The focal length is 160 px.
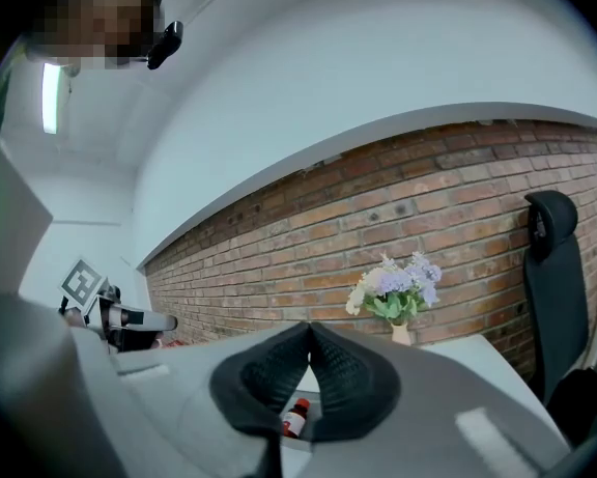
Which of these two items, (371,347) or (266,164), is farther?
(266,164)

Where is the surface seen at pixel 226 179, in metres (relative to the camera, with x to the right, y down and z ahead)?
(-0.286, -0.234, 0.577)

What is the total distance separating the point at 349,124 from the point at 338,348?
18.88 inches

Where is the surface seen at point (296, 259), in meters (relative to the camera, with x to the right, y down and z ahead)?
(-0.006, 0.078, 0.588)

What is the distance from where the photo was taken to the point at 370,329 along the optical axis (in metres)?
0.446

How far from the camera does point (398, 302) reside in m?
0.331

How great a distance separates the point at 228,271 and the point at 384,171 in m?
0.823

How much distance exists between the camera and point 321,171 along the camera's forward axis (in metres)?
0.548

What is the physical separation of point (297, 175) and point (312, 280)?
0.406 meters

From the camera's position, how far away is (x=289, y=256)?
0.603m

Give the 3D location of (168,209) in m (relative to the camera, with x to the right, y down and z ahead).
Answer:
(-0.873, -0.198, 0.887)

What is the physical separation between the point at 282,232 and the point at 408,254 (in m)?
0.457

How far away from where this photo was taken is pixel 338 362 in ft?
0.226

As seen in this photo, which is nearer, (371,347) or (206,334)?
(371,347)

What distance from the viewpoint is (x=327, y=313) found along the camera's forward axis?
522 millimetres

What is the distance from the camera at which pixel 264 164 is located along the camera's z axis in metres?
0.486

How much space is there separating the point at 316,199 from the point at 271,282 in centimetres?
38.4

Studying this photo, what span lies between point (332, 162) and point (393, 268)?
416 millimetres

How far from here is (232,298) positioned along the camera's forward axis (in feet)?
2.507

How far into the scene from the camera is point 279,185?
0.637 meters

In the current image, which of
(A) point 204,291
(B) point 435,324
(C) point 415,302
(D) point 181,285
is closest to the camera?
(C) point 415,302

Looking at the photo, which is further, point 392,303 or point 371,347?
point 392,303

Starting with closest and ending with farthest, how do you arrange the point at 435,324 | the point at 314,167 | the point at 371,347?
the point at 371,347 → the point at 435,324 → the point at 314,167
